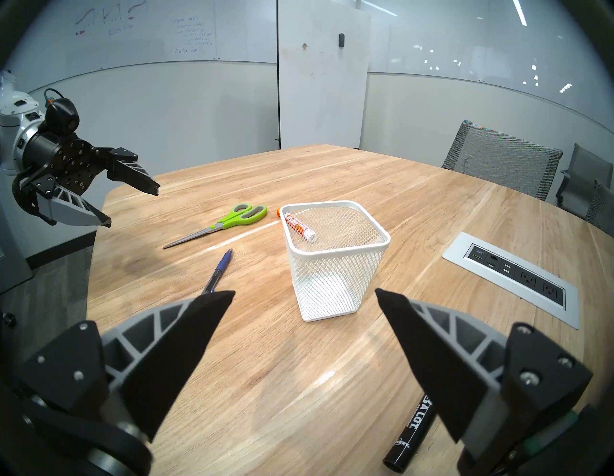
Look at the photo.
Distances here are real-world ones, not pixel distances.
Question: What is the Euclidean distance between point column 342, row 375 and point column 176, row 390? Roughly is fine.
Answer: 18 cm

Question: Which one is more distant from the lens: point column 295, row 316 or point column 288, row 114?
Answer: Point column 288, row 114

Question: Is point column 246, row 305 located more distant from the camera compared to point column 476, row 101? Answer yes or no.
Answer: No

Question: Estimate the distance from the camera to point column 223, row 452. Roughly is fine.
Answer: 15 cm

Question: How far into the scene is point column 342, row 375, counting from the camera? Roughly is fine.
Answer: 21 cm

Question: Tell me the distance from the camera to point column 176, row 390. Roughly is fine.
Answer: 7 cm

